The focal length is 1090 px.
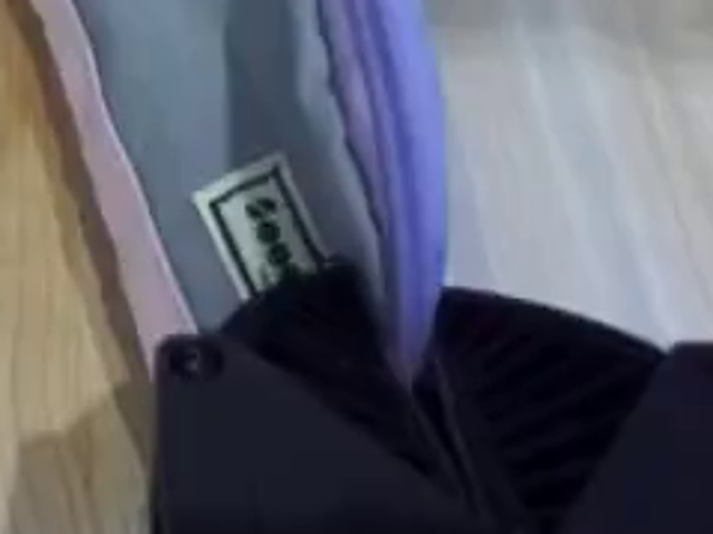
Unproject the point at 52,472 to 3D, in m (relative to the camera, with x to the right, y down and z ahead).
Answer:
(-0.069, 0.047, 0.241)

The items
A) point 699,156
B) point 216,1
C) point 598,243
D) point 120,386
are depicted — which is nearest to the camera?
point 216,1

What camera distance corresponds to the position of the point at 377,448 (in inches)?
5.93

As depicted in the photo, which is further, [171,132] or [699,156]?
[699,156]

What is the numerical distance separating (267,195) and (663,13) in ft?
0.694

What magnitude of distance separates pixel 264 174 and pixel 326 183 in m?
0.012

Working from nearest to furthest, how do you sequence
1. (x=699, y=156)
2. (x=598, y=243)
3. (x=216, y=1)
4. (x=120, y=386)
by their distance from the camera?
(x=216, y=1) < (x=120, y=386) < (x=598, y=243) < (x=699, y=156)

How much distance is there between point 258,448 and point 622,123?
0.748 ft

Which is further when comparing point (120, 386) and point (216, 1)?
point (120, 386)

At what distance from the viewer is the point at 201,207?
0.203 m

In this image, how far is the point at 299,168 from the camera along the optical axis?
7.89 inches

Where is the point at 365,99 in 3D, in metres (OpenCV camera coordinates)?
(0.001, -0.028, 0.185)

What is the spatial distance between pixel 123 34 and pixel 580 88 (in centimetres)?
17.6

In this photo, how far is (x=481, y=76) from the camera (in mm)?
330

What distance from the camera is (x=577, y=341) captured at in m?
0.180

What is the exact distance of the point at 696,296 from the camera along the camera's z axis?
0.332 meters

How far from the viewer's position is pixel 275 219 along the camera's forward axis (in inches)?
7.93

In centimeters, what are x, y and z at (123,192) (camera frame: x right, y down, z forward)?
(-4.5, -1.4, 20.7)

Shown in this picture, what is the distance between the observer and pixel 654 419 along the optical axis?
0.531 ft

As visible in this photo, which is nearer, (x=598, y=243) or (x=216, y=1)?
(x=216, y=1)

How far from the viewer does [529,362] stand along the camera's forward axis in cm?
17.7

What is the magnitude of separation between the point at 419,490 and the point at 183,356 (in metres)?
0.039
